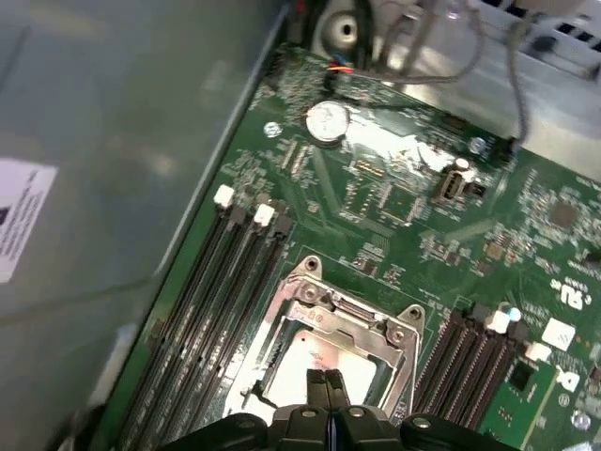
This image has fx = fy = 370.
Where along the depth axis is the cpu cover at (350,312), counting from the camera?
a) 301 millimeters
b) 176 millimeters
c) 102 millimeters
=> b
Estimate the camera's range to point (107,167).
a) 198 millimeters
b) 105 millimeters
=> b
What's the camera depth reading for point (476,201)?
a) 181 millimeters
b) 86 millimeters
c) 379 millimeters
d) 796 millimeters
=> a
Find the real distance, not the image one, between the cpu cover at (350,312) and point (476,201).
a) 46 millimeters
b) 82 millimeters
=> b
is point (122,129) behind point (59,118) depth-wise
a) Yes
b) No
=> a
